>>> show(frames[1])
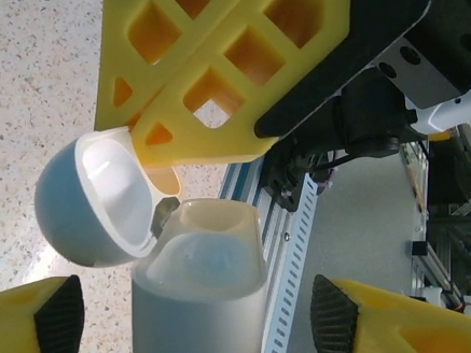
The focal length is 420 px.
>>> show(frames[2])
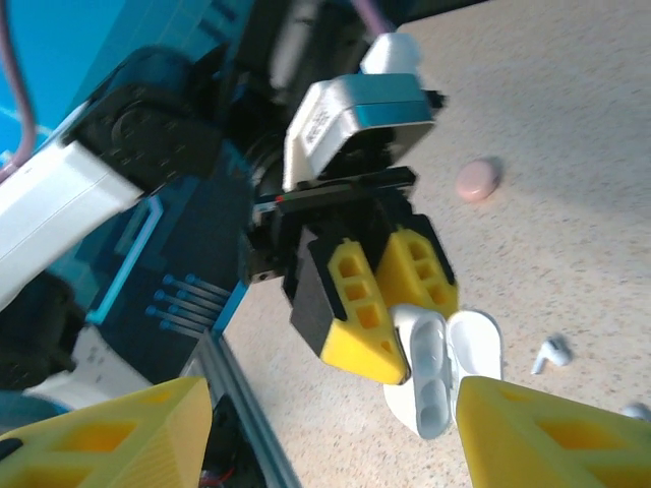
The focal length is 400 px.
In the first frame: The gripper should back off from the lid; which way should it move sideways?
right

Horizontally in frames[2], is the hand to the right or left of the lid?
left

